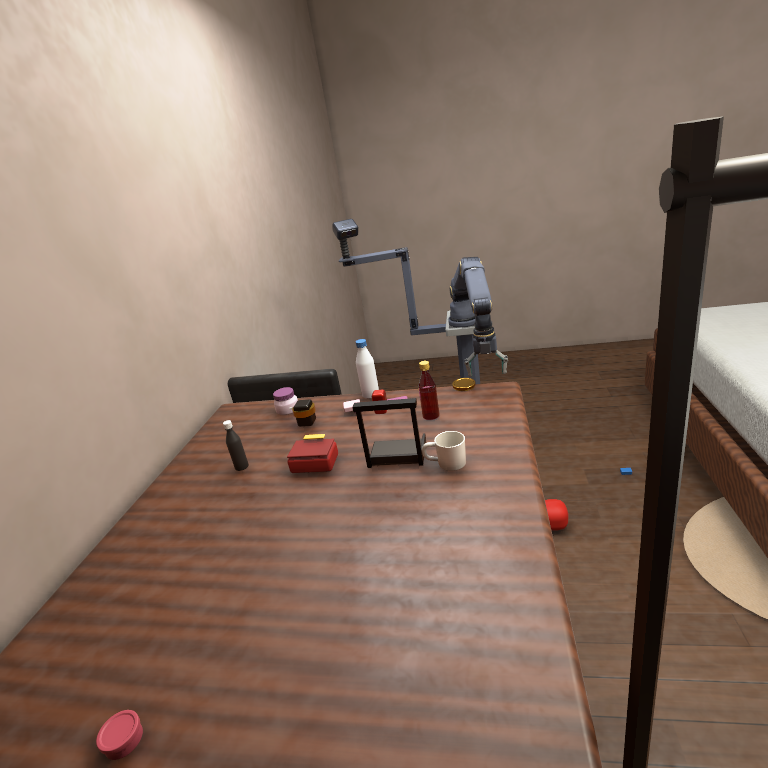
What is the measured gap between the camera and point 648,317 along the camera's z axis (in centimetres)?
395.7

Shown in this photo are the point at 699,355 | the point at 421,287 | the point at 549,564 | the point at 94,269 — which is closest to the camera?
the point at 549,564

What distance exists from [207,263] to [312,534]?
3.849ft

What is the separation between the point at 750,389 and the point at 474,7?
2884 millimetres

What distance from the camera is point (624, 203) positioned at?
362.0 centimetres

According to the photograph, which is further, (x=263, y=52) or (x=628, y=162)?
(x=628, y=162)

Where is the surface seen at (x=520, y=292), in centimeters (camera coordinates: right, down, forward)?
(109.5, -73.4, 401.3)

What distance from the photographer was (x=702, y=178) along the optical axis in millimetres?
401

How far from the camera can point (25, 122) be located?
3.706ft

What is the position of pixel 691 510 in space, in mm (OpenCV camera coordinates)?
(1417, 583, 2305)

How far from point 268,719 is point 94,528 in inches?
28.63

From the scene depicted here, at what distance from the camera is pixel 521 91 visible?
340.5 cm

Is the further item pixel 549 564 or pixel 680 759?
pixel 680 759

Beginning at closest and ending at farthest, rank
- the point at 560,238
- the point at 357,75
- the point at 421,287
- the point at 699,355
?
the point at 699,355 → the point at 357,75 → the point at 560,238 → the point at 421,287

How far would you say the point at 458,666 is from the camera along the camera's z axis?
0.795 meters

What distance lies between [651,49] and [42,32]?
11.421 feet

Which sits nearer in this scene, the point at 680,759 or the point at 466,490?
the point at 466,490

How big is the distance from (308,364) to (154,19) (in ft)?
5.387

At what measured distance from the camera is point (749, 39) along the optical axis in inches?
122.50

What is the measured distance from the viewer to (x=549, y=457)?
2.833 meters

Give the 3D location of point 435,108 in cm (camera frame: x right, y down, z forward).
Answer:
(36.3, -194.0, 352.3)

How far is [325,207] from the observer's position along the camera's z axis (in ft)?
11.168

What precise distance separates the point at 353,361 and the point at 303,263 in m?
1.095
